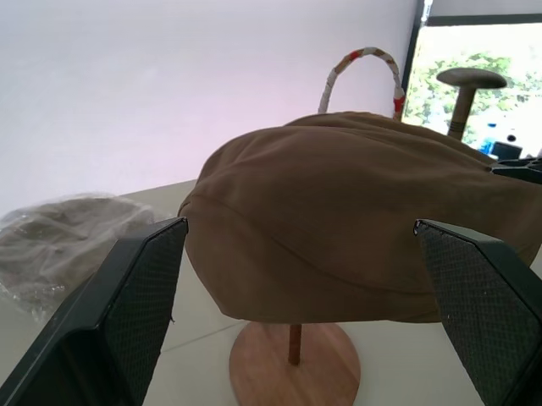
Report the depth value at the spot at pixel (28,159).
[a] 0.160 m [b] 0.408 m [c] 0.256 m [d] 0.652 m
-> d
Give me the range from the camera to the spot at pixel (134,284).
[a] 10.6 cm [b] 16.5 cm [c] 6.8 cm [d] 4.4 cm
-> c
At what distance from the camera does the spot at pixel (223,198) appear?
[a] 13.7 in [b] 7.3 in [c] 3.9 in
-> b
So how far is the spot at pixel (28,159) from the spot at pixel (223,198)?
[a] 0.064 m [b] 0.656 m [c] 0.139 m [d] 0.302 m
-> b
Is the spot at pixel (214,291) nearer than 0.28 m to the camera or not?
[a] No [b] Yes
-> b
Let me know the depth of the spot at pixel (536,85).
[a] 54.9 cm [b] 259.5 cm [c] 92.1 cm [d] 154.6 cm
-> c
